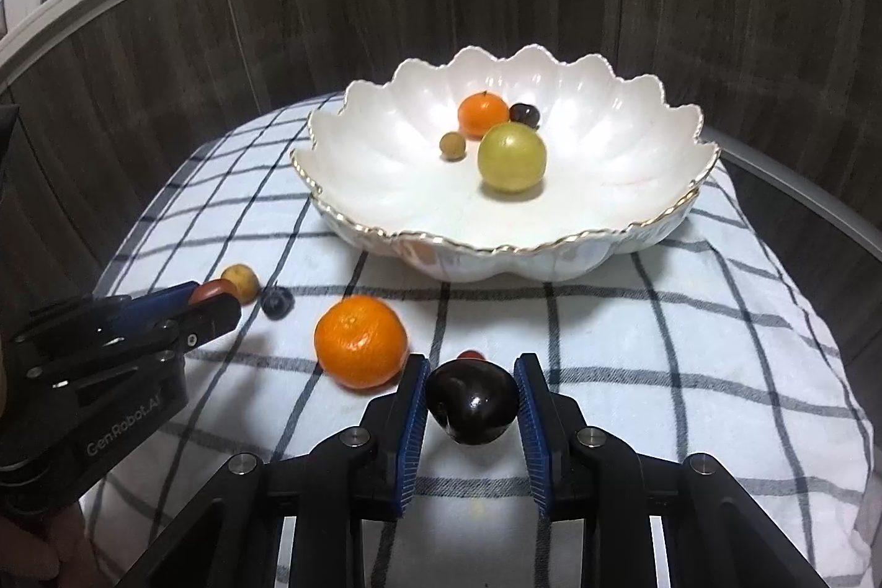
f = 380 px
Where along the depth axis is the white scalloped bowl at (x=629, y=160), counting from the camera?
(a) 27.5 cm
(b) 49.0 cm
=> a
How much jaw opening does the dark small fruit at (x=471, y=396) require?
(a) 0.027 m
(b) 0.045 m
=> a
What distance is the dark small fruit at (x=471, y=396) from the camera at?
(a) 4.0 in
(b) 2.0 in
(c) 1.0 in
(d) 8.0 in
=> a
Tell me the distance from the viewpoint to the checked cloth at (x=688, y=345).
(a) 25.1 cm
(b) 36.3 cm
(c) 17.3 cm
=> c
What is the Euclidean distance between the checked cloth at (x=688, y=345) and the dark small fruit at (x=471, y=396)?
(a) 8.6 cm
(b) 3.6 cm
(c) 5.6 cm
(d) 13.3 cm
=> d
